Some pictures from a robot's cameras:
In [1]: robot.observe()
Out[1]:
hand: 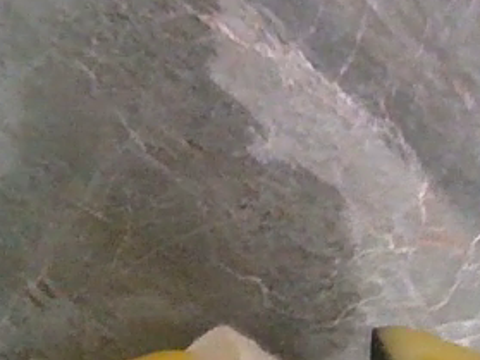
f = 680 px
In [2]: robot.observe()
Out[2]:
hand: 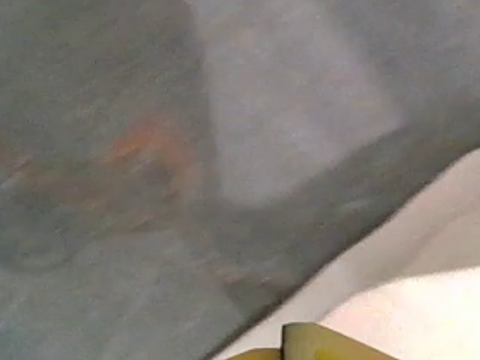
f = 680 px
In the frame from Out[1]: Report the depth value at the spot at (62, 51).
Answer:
3.7 inches
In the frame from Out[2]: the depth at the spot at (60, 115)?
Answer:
4.9 inches
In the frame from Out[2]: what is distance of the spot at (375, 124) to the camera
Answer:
5.5 inches
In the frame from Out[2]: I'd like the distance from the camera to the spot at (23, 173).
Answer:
5.0 inches
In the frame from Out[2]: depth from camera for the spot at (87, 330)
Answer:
5.5 inches
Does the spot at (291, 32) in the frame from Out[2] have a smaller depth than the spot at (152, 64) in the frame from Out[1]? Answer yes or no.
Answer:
No
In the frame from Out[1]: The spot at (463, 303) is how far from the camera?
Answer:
4.5 inches
